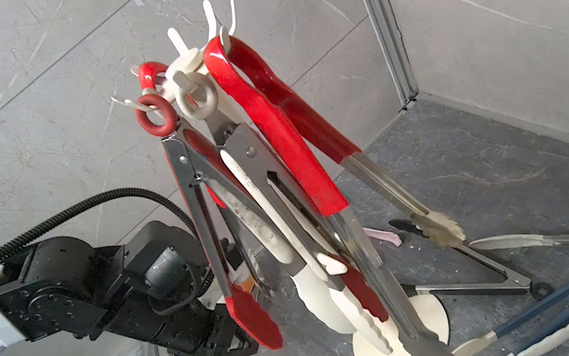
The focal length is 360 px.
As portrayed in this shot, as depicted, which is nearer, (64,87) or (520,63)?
(520,63)

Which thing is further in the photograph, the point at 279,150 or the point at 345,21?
the point at 345,21

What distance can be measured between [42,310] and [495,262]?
49.6cm

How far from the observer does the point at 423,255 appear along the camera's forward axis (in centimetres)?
52.2

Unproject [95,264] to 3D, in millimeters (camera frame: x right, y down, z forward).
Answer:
(-171, 78, 361)

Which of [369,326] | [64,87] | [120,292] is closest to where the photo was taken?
[369,326]

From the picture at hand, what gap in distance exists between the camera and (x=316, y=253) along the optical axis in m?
0.257

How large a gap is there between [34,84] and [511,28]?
0.707 meters

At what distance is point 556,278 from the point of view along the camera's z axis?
0.386 m

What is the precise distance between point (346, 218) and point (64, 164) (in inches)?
22.91

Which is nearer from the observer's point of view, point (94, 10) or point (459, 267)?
point (459, 267)

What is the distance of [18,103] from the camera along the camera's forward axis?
62.5 cm

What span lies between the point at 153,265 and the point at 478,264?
1.337 ft

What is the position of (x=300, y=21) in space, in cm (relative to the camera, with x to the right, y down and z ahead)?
(3.8, -26.7, 73.2)

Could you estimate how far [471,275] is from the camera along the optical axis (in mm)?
457

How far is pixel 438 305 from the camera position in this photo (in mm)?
452

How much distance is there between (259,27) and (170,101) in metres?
0.514

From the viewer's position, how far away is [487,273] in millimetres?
445

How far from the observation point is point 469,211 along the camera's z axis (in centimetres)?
52.6

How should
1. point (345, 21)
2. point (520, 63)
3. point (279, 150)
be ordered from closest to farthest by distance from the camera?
point (279, 150) → point (520, 63) → point (345, 21)

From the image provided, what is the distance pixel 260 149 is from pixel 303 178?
32 mm

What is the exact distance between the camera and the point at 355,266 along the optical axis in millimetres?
259

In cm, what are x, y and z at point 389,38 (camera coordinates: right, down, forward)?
(22.8, -26.9, 78.3)
